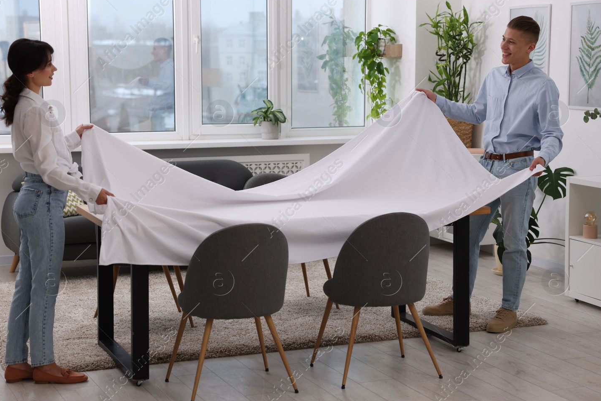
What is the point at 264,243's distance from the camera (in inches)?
110

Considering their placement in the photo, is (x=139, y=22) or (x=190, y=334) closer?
(x=190, y=334)

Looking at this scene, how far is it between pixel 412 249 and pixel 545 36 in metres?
2.81

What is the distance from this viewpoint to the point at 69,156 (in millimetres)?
3073

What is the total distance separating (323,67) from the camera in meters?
6.58

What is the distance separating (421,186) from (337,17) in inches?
132

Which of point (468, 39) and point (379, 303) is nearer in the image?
point (379, 303)

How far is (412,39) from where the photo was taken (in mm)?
5982

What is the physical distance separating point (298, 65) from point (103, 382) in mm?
4044

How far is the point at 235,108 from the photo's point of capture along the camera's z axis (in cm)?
628

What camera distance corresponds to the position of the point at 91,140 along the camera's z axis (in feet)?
10.6

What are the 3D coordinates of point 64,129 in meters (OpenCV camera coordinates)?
(-1.92, -0.58, 5.66)

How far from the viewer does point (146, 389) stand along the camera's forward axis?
301cm

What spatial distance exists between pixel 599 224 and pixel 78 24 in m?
4.22

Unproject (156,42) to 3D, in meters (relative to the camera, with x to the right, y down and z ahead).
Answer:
(-1.23, -1.36, 5.95)

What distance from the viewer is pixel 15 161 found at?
5.43m

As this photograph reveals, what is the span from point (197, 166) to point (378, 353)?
2.56 m

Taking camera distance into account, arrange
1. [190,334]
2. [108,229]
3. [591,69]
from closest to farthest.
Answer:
[108,229], [190,334], [591,69]

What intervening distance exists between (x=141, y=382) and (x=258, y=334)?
1.82ft

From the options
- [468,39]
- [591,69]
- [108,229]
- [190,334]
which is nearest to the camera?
[108,229]

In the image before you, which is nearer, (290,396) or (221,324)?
(290,396)

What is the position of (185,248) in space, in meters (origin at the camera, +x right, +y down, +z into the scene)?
(-0.48, 0.20, 2.90)

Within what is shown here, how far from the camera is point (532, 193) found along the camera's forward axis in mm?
3790
